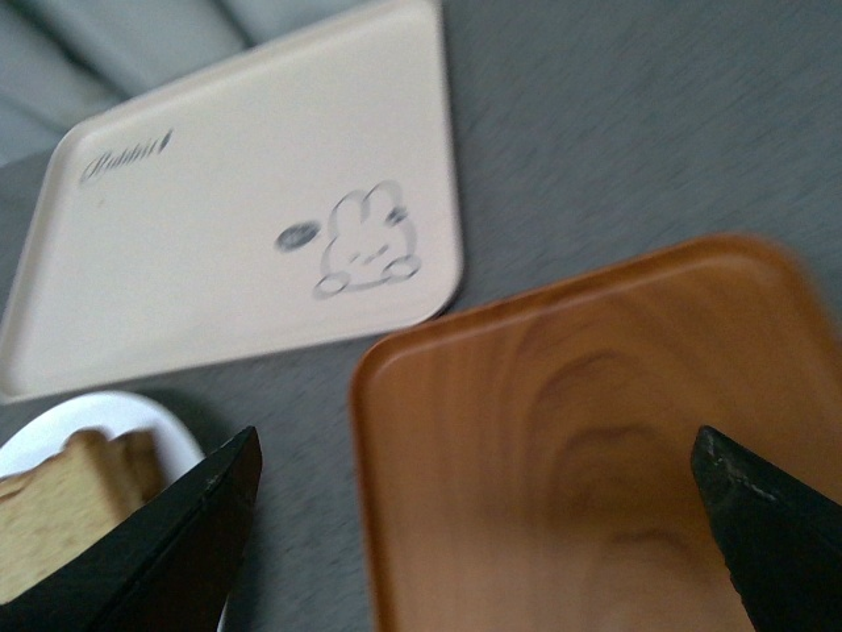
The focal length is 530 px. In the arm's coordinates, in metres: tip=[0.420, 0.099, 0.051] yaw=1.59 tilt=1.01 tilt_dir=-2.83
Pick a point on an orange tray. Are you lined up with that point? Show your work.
Orange tray: at (528, 424)
Where the gripper would land if it went straight down: (582, 507)
Offset right in the image ≈ -0.021 m
Offset up in the image ≈ 0.037 m
Image right, in the arm's axes = (cos(yaw), sin(yaw)) = (cos(1.59), sin(1.59)) = (-0.019, 1.000)
Image up, in the arm's axes = (-sin(yaw), cos(yaw)) = (-1.000, -0.019)
Move = offset right · image right + offset up · image up = -0.021 · (-0.019, 1.000) + 0.037 · (-1.000, -0.019) = (-0.037, -0.022) m
New position = tip + move = (0.420, 0.099) + (-0.037, -0.022) = (0.383, 0.077) m
Distance to move = √((-0.037)² + (-0.022)²) = 0.043 m
Lined up (within 0.02 m)? 0.043 ≥ 0.02, so no
